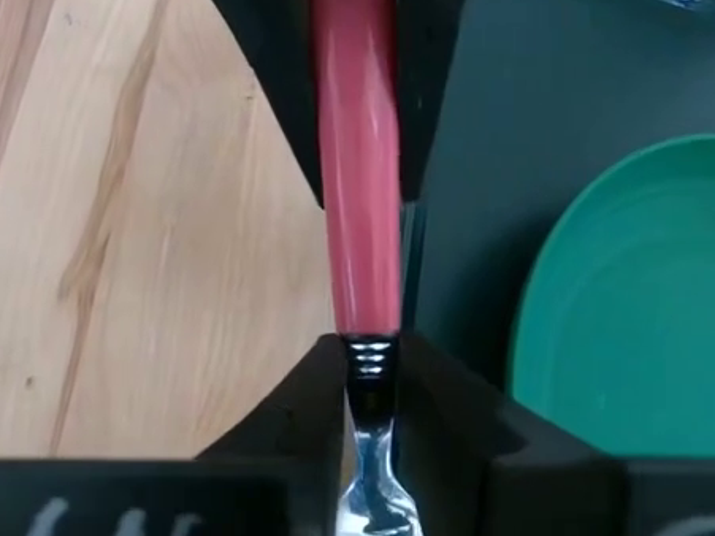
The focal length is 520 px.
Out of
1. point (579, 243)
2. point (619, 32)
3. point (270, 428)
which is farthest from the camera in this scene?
point (619, 32)

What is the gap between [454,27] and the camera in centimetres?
9.4

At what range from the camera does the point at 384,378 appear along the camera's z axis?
0.328 feet

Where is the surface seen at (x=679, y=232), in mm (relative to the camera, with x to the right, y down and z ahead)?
(148, -17, 250)

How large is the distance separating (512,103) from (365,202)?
0.193m

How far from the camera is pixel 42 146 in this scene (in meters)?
0.195

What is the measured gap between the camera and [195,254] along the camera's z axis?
0.201 meters

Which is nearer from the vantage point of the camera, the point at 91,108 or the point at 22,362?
the point at 22,362

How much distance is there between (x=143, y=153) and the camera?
0.206m

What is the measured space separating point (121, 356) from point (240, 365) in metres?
0.044

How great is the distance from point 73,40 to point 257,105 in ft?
0.273

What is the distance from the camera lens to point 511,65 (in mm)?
268

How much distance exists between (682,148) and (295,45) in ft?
0.655

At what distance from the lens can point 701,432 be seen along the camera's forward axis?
234 mm

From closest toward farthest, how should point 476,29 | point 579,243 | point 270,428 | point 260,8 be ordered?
point 270,428 < point 260,8 < point 579,243 < point 476,29

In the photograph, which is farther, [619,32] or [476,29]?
[619,32]

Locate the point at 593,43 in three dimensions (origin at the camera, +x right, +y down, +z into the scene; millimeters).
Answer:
(127, -121, 288)

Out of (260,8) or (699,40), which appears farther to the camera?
(699,40)

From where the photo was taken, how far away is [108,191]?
198 millimetres

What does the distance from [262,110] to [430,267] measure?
0.101 meters

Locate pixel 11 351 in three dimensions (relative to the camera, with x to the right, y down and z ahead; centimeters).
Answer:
(-12.4, 3.0, 17.4)

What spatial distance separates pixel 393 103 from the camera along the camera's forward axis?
0.328 ft

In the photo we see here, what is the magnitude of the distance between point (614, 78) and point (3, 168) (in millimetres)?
297
